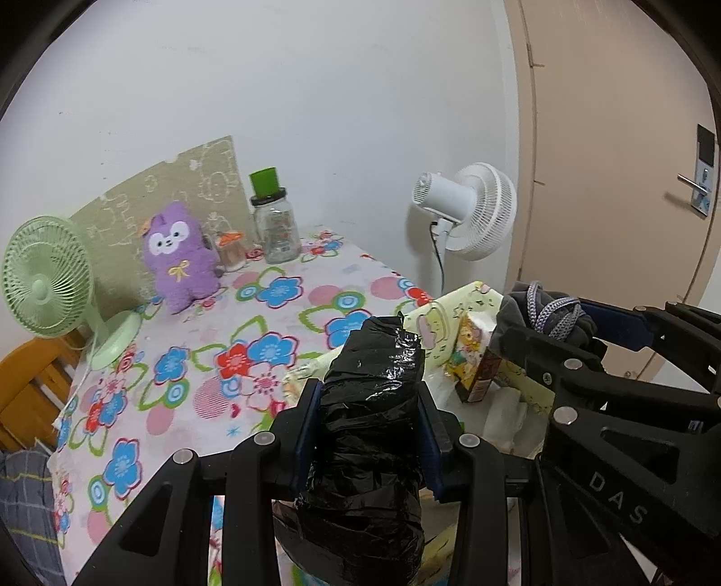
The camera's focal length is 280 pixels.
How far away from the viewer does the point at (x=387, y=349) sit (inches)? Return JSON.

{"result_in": 4.3}

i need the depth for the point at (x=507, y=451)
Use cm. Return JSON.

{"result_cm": 18.8}

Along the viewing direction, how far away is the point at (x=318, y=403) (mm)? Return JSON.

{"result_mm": 100}

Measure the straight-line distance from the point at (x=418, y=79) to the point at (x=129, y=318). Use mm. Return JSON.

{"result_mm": 965}

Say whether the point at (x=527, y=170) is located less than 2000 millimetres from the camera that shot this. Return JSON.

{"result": true}

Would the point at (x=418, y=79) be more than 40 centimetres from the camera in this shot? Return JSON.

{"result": true}

